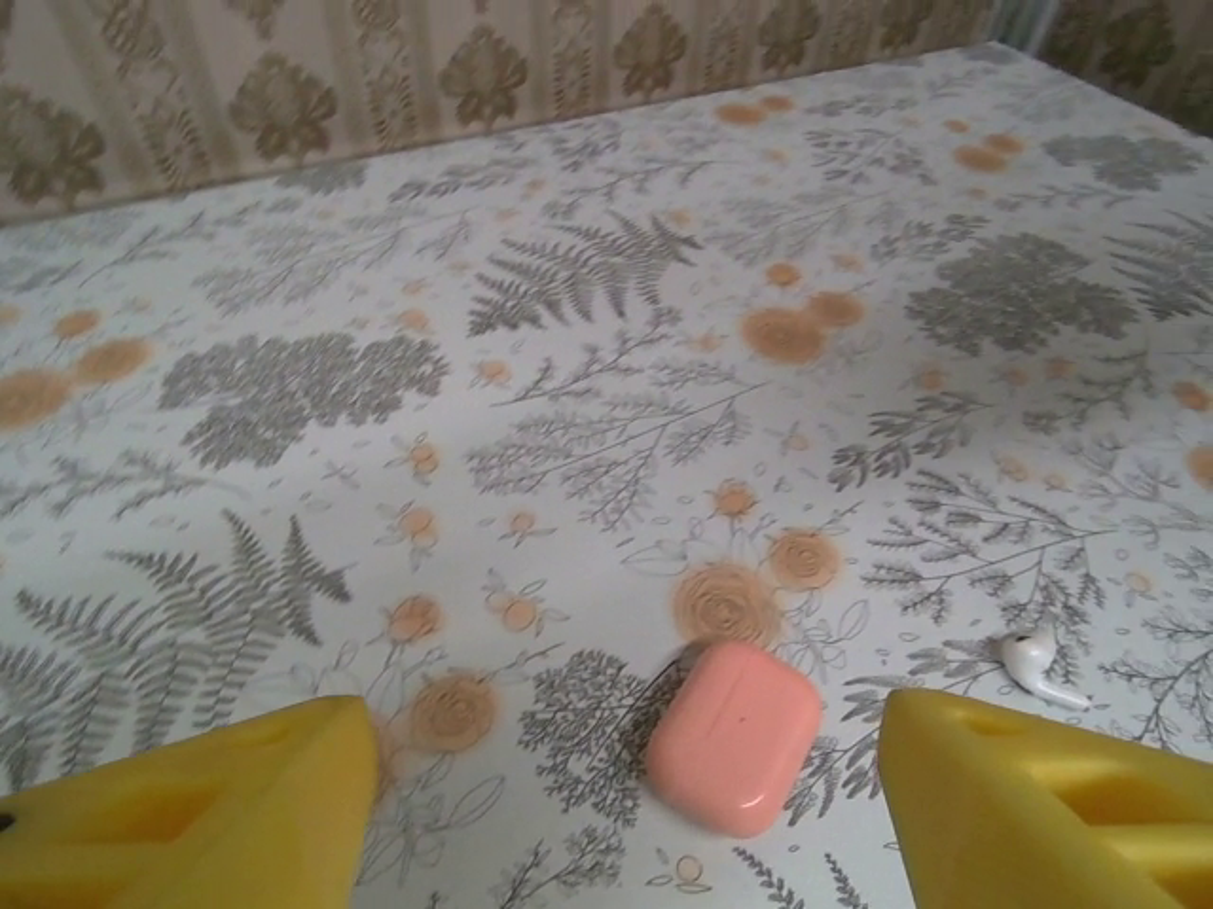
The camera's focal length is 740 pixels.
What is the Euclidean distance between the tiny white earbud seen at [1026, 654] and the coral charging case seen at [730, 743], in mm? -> About 118mm, straight-line.
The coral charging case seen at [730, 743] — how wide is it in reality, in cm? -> Around 4.4cm across.
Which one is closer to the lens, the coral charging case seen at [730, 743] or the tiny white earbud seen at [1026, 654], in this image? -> Closer: the coral charging case
